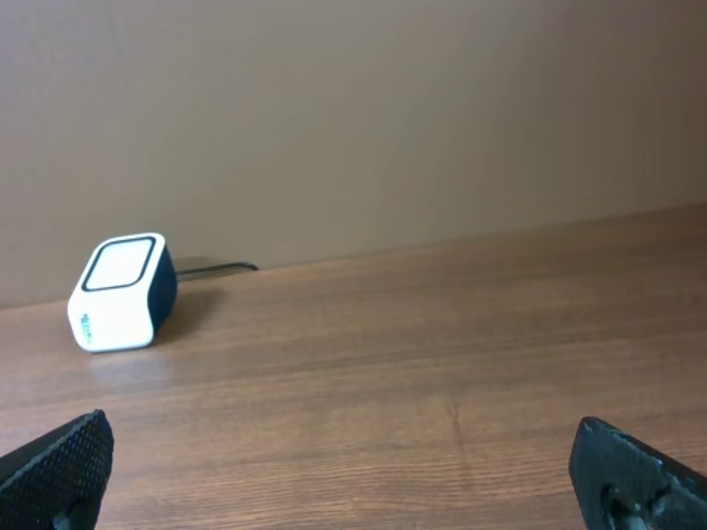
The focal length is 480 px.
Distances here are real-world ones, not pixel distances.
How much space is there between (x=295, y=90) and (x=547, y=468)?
0.453 m

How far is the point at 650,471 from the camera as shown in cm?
7.3

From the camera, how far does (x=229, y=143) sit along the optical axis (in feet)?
1.875

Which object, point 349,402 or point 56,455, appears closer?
point 56,455

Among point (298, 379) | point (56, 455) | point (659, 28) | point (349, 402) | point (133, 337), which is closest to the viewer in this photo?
point (56, 455)

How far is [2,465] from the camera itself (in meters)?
0.068

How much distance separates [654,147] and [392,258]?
35.0 centimetres

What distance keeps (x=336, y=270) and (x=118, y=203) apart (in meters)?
0.291

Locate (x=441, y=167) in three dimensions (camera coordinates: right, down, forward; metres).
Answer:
(0.108, -0.121, 0.594)

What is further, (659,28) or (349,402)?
(659,28)

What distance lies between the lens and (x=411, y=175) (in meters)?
0.597

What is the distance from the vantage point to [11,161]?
0.570 m

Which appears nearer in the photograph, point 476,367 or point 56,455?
point 56,455

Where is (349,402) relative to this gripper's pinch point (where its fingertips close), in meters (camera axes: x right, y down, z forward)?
(-0.001, 0.075, 0.285)

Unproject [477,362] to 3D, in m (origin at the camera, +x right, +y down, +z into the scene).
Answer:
(0.104, 0.082, 0.401)

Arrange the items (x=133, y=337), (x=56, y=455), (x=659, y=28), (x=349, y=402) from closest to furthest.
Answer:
1. (x=56, y=455)
2. (x=349, y=402)
3. (x=133, y=337)
4. (x=659, y=28)

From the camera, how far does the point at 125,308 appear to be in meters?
0.483

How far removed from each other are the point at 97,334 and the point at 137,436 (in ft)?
0.531

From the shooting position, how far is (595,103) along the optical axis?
0.568 meters

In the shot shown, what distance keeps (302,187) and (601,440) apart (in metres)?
0.540

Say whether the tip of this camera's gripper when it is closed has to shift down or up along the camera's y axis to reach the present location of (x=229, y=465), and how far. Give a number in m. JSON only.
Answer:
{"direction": "down", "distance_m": 0.109}

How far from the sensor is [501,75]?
550 mm

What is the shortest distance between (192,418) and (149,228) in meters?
0.315

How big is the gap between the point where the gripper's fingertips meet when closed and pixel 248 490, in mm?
260

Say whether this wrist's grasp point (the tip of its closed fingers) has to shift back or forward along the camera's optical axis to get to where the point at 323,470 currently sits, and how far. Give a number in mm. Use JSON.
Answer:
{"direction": "forward", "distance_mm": 228}

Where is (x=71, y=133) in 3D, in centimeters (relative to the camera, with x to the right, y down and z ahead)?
(-33.8, -15.8, 55.9)

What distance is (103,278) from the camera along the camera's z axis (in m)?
0.508
